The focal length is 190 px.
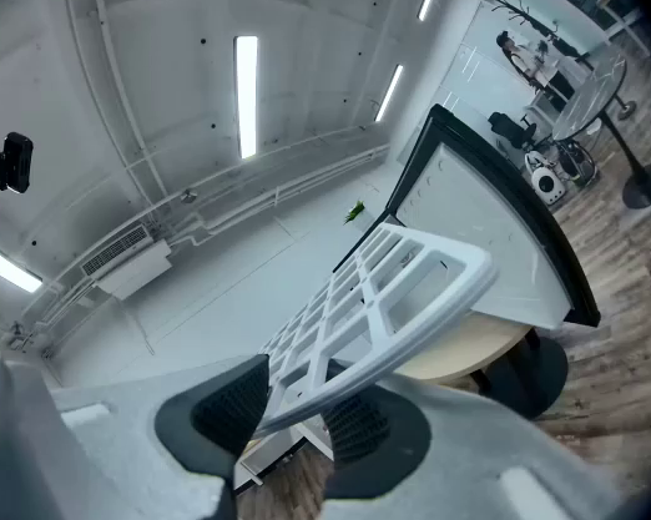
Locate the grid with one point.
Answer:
[399,296]

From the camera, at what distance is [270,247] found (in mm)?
2913

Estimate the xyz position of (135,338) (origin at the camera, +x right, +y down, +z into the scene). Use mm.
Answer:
(-2523, 1064, 1661)

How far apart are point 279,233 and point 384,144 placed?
4.013 m

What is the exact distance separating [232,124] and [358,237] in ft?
9.061

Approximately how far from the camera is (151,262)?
1.786 m

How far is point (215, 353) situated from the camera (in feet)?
6.447

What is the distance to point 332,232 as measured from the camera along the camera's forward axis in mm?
3368

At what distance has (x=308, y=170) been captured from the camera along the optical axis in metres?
3.450

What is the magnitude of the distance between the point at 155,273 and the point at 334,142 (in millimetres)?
4336

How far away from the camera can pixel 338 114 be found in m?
3.787

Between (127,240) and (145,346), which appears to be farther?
(145,346)

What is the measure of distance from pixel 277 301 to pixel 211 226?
4.470 feet

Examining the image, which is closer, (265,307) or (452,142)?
(452,142)

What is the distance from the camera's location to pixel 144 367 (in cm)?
154.6

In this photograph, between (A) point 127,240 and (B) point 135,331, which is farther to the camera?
(B) point 135,331

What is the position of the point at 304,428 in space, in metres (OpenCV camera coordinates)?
(-0.104, 1.158, 1.028)

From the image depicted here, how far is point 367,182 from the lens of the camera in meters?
4.394
